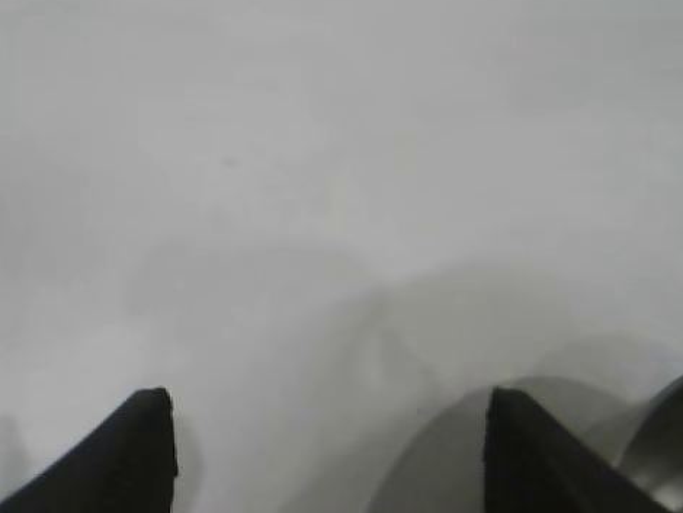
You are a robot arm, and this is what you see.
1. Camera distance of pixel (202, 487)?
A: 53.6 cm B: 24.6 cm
B
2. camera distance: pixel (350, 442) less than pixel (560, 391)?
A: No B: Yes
B
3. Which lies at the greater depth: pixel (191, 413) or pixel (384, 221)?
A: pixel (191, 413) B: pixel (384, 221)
B
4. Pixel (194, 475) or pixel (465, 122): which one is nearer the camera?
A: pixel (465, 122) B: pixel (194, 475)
B
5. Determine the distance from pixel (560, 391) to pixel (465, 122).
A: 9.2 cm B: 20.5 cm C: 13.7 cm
C
